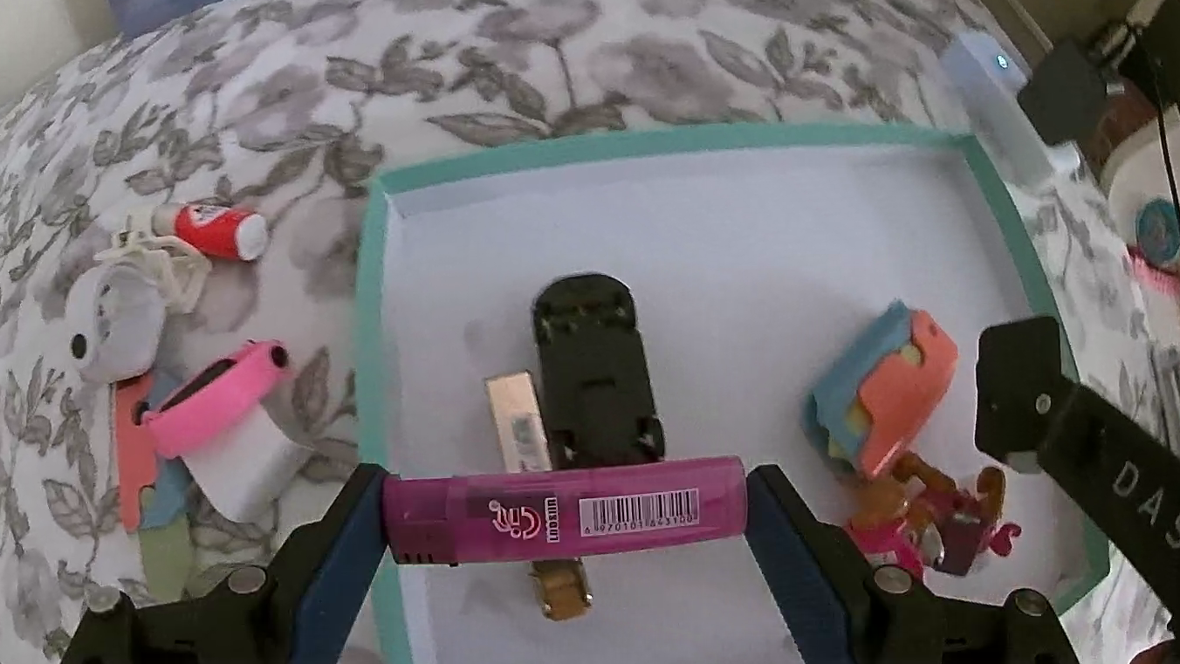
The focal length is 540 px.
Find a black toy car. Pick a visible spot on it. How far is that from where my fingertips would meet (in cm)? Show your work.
Where the fingertips would meet: at (563, 469), depth: about 13.1 cm
Black toy car: at (593, 375), depth: about 17.1 cm
Forward = object depth - fingertip depth = 17.1 - 13.1 = 4.0 cm
Right of the fingertips: about 1.0 cm
Down from the fingertips: about -2.0 cm
Straight-line distance = sqrt(forward^2 + right^2 + down^2) = sqrt(4.0^2 + 1.0^2 + (-2.0)^2) = 4.6 cm
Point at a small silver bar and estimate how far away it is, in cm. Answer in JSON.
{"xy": [519, 420], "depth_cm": 17.1}
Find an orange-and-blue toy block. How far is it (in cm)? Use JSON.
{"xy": [886, 394], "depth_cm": 16.8}
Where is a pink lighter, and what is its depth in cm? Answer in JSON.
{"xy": [567, 508], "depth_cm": 10.0}
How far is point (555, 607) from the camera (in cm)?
14.9
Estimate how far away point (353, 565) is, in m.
0.084
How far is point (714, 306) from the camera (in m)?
0.204
